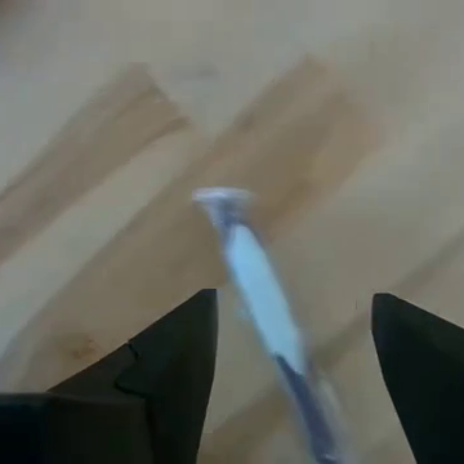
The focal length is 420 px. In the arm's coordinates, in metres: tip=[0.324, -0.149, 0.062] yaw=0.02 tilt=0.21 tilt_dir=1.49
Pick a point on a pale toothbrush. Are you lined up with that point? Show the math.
Pale toothbrush: pixel (261, 290)
Where the gripper would land: (281, 266)
Offset right in the picture ≈ -0.008 m
Offset up in the picture ≈ -0.009 m
Picture right, in the arm's axes = (cos(yaw), sin(yaw)) = (cos(0.02), sin(0.02)) = (1.000, 0.020)
Picture up, in the arm's axes = (-sin(yaw), cos(yaw)) = (-0.020, 1.000)
Move = offset right · picture right + offset up · picture up = -0.008 · (1.000, 0.020) + (-0.009) · (-0.020, 1.000) = (-0.008, -0.009) m
New position = tip + move = (0.324, -0.149) + (-0.008, -0.009) = (0.316, -0.158) m
Length of the move = √((-0.008)² + (-0.009)²) = 0.012 m
Lined up (within 0.02 m)? 0.012 < 0.02, so yes
